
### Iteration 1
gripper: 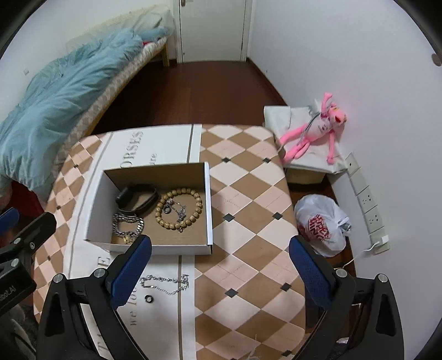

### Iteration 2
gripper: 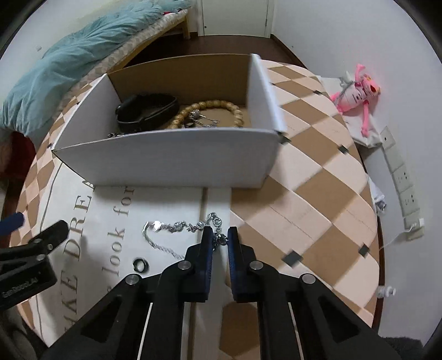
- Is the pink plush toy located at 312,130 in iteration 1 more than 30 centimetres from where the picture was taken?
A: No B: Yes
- B: Yes
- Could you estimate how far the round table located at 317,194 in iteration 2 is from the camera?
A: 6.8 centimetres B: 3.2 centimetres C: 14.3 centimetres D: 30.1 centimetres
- C: 14.3 centimetres
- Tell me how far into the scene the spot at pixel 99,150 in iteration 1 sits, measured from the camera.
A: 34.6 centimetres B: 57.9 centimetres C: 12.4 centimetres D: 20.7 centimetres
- A: 34.6 centimetres
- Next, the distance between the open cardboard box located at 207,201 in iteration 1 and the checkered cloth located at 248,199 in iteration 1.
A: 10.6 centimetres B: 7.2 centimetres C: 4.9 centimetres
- A: 10.6 centimetres
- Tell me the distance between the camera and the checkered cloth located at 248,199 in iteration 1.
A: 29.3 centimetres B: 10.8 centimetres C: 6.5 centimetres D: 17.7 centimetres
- A: 29.3 centimetres
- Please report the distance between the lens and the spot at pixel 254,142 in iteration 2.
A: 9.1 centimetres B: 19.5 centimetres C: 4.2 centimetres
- A: 9.1 centimetres
